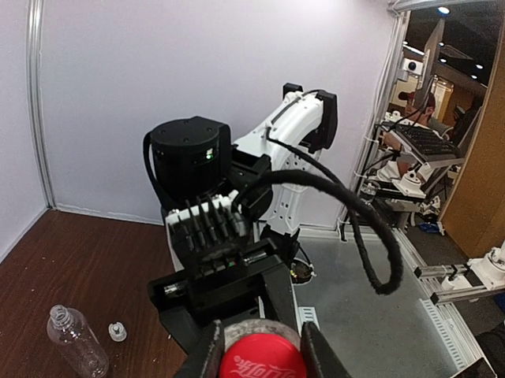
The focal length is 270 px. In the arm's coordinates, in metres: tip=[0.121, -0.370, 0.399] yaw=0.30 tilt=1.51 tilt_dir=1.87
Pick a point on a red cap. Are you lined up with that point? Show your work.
Red cap: pixel (260, 354)
Going straight down, the gripper lands at: (262, 334)
Error right in the image: about -0.002 m
Error up in the image: about -0.013 m
Image right, in the arm's axes = (cos(yaw), sin(yaw)) = (cos(0.30), sin(0.30)) = (0.955, 0.296)
Image up, in the arm's axes = (-sin(yaw), cos(yaw)) = (-0.296, 0.955)
Move = error right * image right + error up * image up = -0.002 * (0.955, 0.296) + (-0.013) * (-0.296, 0.955) = (0.002, -0.013) m
Goal = tip + move = (0.121, -0.370) + (0.002, -0.013) = (0.123, -0.383) m
Length of the move = sqrt(0.002^2 + (-0.013)^2) = 0.013 m
Lined up (within 0.02 m)? 0.013 < 0.02, so yes
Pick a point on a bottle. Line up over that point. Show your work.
Bottle: pixel (69, 331)
Going straight down, the gripper lands at: (262, 334)
Error right in the image: about -0.239 m
Error up in the image: about 0.093 m
Image right, in the arm's axes = (cos(yaw), sin(yaw)) = (cos(0.30), sin(0.30)) = (0.955, 0.296)
Image up, in the arm's axes = (-sin(yaw), cos(yaw)) = (-0.296, 0.955)
Move = error right * image right + error up * image up = -0.239 * (0.955, 0.296) + 0.093 * (-0.296, 0.955) = (-0.256, 0.018) m
Goal = tip + move = (0.121, -0.370) + (-0.256, 0.018) = (-0.135, -0.352) m
Length of the move = sqrt((-0.256)^2 + 0.018^2) = 0.257 m
Already lined up (within 0.02 m)? 0.257 >= 0.02, so no
